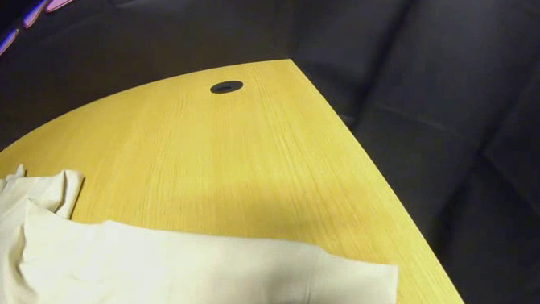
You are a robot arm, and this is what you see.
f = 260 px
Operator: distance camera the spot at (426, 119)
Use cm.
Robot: 44.1
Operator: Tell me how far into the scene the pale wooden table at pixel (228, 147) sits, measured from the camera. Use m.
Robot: 0.273
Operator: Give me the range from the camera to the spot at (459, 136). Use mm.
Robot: 400
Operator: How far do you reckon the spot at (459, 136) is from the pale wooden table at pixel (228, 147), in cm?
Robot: 41.9
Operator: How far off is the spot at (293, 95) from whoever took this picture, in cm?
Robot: 37.4
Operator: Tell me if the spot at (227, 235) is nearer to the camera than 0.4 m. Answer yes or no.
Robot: Yes.
